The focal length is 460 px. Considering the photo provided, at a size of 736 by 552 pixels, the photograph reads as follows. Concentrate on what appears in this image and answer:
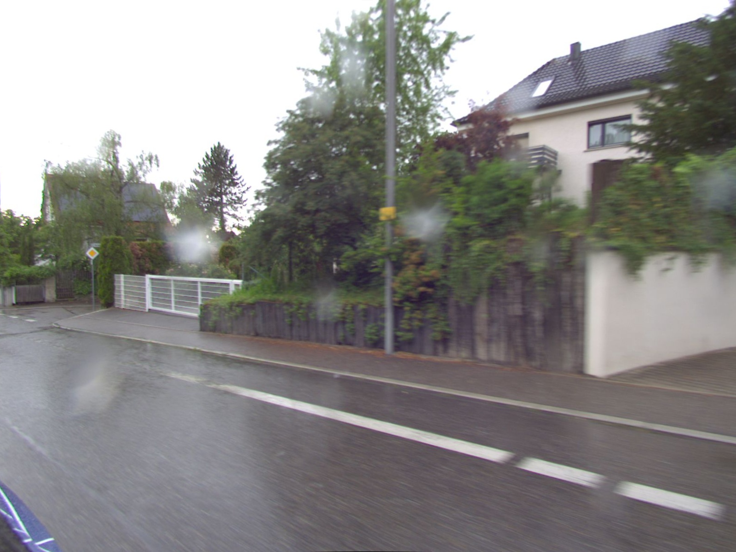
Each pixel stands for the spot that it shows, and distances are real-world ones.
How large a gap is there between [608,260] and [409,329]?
3291 mm

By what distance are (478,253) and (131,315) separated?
16159 millimetres

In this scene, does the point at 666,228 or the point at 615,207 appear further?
the point at 666,228

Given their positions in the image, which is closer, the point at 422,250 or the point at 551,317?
the point at 551,317

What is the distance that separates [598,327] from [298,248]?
6.08 metres

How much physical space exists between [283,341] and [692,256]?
25.3 feet

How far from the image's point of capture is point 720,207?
7280 mm

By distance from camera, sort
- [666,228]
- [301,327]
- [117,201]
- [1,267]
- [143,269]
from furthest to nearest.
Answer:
[117,201], [1,267], [143,269], [301,327], [666,228]

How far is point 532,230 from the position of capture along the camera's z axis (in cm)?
672

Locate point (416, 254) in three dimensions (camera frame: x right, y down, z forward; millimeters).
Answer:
(813, -345, 7590)

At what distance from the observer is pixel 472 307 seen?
718cm

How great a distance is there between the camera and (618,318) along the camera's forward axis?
5.81 metres

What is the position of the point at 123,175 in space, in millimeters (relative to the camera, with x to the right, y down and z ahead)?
(-16766, -6688, 31656)

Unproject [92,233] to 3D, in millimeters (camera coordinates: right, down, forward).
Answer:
(-18473, -2771, 30961)

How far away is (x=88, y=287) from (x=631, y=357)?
32.8 meters

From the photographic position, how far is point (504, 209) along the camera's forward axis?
22.6 ft

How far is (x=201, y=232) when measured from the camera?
1530 inches

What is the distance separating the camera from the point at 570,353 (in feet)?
19.9

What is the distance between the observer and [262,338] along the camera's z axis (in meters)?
10.7

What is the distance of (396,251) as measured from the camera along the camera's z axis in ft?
25.4

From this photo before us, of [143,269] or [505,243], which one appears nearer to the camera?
[505,243]

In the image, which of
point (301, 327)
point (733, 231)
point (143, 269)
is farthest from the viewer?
point (143, 269)

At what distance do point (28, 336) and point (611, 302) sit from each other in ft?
52.2
